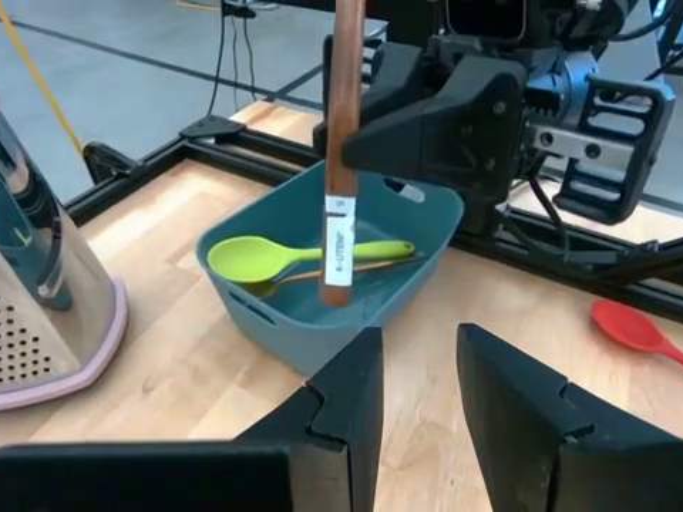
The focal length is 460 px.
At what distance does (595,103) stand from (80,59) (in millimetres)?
3704

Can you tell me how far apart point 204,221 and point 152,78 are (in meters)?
2.836

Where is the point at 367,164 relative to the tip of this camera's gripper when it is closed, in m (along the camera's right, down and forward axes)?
(-0.007, -0.056, 0.071)

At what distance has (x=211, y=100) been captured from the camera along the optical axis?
2.730m

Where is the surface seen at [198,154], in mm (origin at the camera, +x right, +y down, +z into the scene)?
(-177, -127, 588)

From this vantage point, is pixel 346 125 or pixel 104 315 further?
pixel 104 315

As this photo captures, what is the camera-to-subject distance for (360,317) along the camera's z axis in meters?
0.404

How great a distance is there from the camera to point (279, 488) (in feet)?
0.120

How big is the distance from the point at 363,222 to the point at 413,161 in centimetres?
31.1

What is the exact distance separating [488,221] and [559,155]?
10.39 inches

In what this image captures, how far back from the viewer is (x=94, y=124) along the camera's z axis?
2508 millimetres

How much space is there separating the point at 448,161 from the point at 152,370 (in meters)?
0.290

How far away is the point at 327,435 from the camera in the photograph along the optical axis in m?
0.059

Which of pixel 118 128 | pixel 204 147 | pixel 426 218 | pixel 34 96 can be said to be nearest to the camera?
pixel 426 218

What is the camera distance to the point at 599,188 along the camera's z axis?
189 mm

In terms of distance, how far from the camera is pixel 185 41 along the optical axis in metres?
3.419

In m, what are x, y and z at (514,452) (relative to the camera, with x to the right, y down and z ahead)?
(0.028, 0.031, 0.071)

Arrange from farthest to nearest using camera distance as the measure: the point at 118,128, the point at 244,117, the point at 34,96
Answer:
the point at 34,96 > the point at 118,128 > the point at 244,117

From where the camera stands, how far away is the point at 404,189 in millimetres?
466

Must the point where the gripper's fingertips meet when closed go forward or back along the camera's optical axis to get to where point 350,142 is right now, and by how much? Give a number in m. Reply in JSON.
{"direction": "forward", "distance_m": 0.064}

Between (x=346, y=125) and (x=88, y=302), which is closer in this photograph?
(x=346, y=125)

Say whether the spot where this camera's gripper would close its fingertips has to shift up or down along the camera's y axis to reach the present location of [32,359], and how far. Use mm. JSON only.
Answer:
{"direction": "down", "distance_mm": 48}

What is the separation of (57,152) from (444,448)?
2.564 metres

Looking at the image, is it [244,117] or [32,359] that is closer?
[32,359]

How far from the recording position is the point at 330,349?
32.2cm

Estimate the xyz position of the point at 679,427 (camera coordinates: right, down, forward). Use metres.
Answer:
(0.255, 0.129, 0.325)

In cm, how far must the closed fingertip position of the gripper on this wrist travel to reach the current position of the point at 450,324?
30.6
